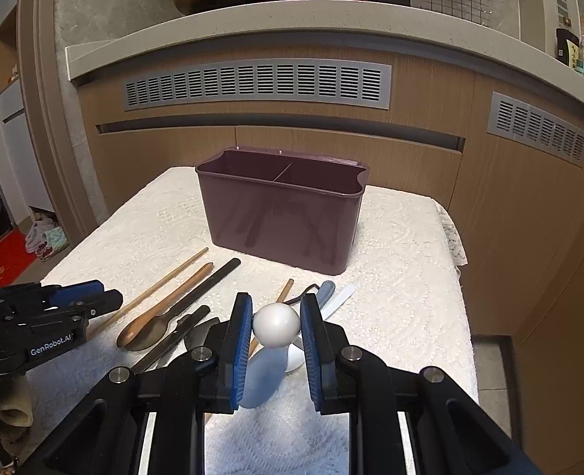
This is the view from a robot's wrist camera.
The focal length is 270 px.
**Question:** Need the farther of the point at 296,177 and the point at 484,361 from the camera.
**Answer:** the point at 484,361

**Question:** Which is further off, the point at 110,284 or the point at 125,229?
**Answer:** the point at 125,229

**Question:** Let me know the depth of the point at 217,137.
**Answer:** 525 mm

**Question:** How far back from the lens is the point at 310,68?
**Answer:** 404 mm

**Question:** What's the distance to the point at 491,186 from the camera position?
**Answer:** 428 mm

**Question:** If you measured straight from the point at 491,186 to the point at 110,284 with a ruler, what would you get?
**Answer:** 652 mm

